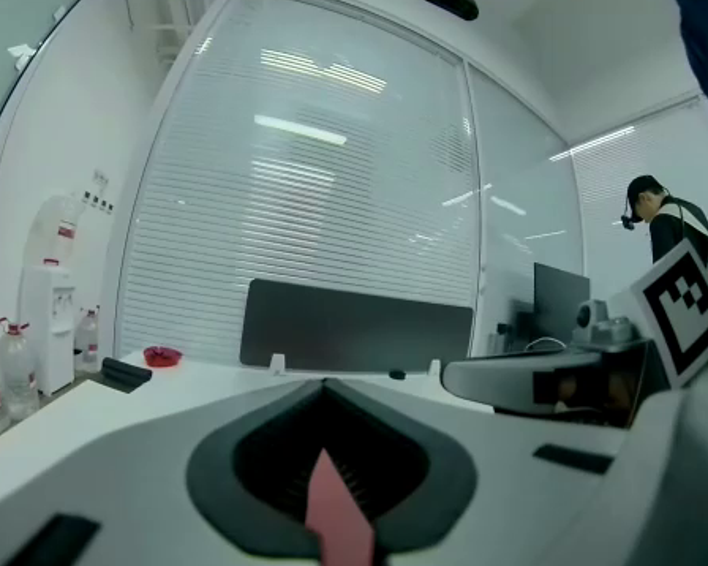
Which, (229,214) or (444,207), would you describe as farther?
(444,207)

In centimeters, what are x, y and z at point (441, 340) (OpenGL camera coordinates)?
(31.3, -20.5, -83.3)

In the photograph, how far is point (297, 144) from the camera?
67.0 centimetres

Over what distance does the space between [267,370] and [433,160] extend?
0.961m

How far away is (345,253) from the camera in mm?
730

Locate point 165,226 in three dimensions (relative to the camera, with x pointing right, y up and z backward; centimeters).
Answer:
(-51.8, 15.2, -52.4)

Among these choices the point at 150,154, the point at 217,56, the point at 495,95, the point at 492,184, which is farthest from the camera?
the point at 495,95

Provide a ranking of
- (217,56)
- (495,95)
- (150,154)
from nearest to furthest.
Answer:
1. (150,154)
2. (217,56)
3. (495,95)

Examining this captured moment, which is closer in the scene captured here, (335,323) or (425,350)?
(335,323)

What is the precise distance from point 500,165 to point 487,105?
0.387 meters

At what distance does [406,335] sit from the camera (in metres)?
0.775

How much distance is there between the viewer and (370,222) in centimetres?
76.4

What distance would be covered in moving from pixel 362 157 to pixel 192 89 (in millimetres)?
631

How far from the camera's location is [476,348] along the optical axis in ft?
3.101

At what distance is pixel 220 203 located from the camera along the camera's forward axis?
58.4 centimetres

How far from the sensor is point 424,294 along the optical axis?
846 mm

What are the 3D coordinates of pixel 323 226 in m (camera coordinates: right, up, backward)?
(-0.092, 0.170, -0.702)

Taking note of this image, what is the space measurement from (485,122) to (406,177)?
70.6 centimetres

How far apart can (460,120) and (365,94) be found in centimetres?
50.6

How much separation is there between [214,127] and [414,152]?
721mm

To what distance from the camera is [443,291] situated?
881 mm

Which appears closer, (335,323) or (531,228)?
(335,323)

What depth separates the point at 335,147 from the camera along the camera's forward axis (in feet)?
2.362
